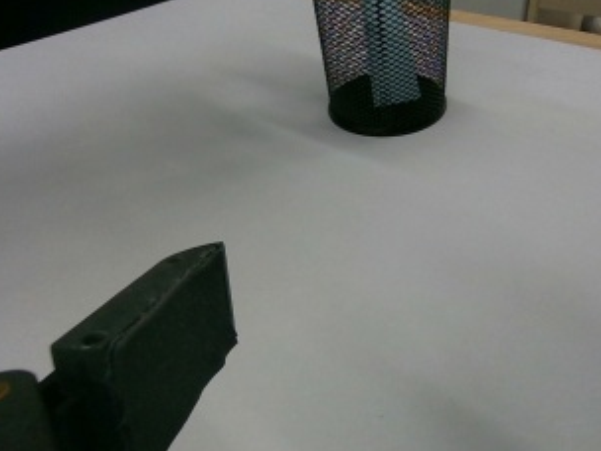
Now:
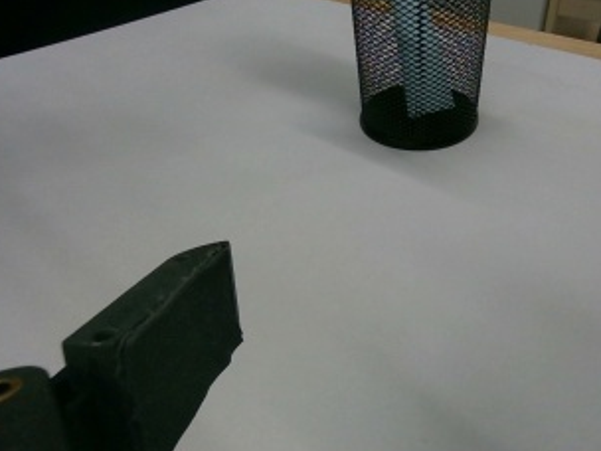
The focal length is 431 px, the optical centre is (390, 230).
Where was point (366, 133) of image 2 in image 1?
[334, 121]
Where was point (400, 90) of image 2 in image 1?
[365, 77]
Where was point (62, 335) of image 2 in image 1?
[17, 332]
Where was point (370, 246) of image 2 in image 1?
[335, 233]
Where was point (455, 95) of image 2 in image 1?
[422, 81]
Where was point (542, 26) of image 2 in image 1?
[524, 18]
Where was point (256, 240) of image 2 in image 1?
[220, 231]
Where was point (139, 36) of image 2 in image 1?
[108, 34]
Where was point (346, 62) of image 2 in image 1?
[313, 55]
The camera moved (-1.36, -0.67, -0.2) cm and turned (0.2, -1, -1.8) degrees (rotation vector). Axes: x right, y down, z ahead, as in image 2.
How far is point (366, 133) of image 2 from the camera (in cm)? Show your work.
In image 1: (334, 121)
Lens distortion: small
Corrected for the turn = (334, 121) rotated by (-0.2, 1, 1.8) degrees = (345, 121)
Parallax in x = 345 - 366 = -21 px
Pixels from centre = 345 - 390 = -45 px
Depth = (focal length * move right - pixels from centre * move ahead) / parallax = (431 * (-1.36) - (-45) * (-0.2)) / (-21) = (-586.16 - 9) / (-21) = -595.16 / (-21) = 28.3 cm
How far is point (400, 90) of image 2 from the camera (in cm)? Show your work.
In image 1: (365, 77)
Lens distortion: small
Corrected for the turn = (365, 77) rotated by (-0.2, 1, 1.8) degrees = (377, 78)
Parallax in x = 377 - 400 = -23 px
Pixels from centre = 377 - 390 = -13 px
Depth = (focal length * move right - pixels from centre * move ahead) / parallax = (431 * (-1.36) - (-13) * (-0.2)) / (-23) = (-586.16 - 2.6) / (-23) = -588.76 / (-23) = 25.6 cm
